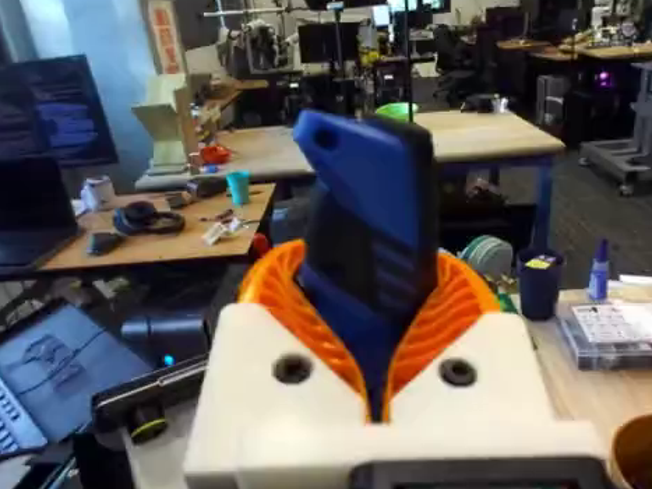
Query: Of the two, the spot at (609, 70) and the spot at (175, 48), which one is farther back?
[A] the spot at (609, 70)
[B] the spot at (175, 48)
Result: [A] the spot at (609, 70)
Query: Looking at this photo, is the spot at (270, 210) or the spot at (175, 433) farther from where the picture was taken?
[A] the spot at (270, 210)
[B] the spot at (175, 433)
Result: [A] the spot at (270, 210)
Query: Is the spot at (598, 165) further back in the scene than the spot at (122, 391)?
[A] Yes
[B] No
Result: [A] Yes
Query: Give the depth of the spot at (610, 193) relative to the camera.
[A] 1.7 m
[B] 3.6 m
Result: [B] 3.6 m
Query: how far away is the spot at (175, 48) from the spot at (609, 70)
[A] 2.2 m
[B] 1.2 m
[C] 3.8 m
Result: [C] 3.8 m
